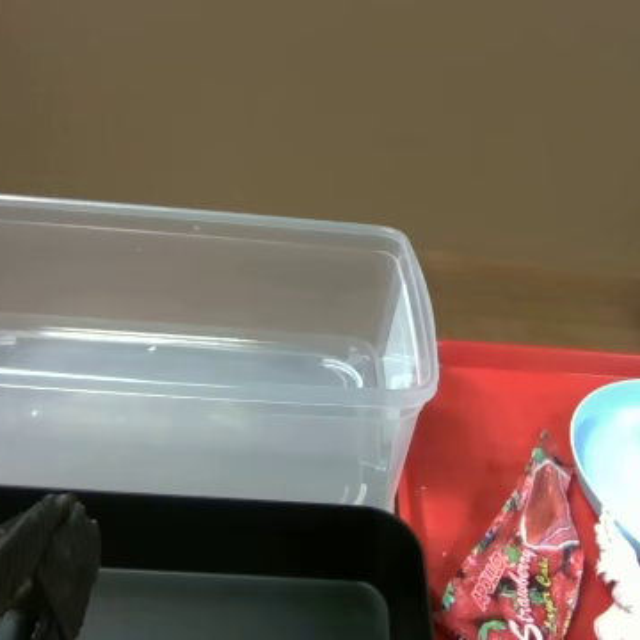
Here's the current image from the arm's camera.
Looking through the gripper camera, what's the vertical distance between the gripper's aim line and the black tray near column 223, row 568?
Estimate: 14.6 centimetres down.
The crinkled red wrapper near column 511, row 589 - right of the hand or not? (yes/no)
yes
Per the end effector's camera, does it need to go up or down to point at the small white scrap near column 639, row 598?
I'd say down.
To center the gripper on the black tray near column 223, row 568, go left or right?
I'm going with left.
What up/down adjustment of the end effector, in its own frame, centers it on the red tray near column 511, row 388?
The TCP, moving up or down in the end effector's frame to center on the red tray near column 511, row 388, needs to go 15.6 centimetres down.
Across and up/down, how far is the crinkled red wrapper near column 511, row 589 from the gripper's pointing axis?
Move 6.6 centimetres to the right and 15.8 centimetres down.
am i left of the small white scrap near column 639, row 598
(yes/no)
yes
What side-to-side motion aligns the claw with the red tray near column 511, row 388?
About 10.1 centimetres to the right, I think.
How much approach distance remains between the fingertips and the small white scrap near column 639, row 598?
The small white scrap near column 639, row 598: 11.2 centimetres.
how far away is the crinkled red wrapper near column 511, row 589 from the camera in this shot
Maybe 26.8 centimetres.
